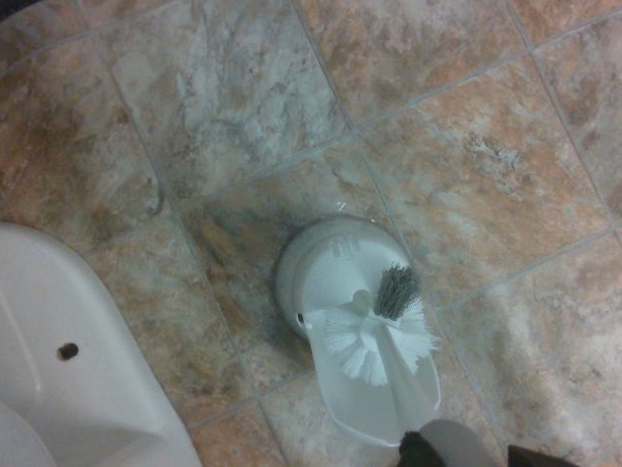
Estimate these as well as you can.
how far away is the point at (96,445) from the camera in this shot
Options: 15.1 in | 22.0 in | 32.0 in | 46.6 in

22.0 in

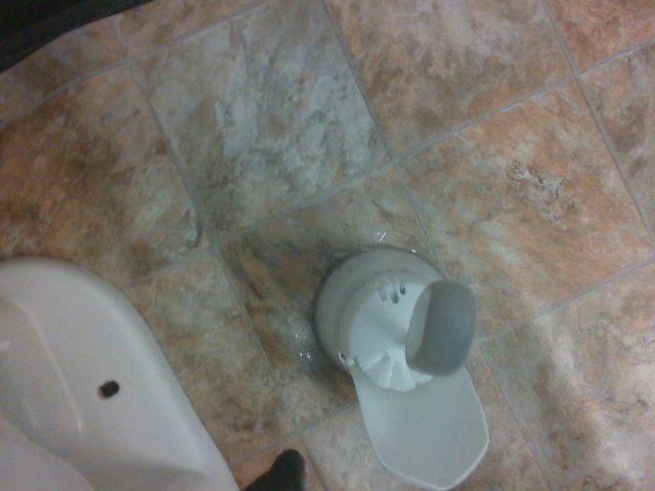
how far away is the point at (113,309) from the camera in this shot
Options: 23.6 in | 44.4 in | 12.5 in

23.6 in

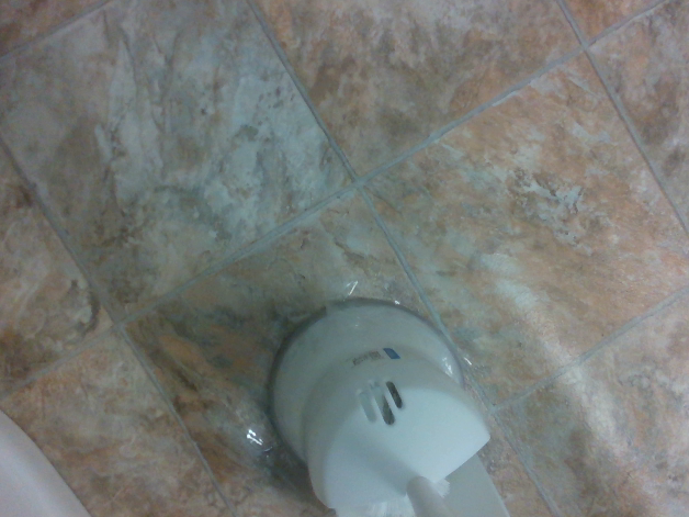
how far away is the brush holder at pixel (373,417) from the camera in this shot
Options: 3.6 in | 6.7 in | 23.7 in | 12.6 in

12.6 in

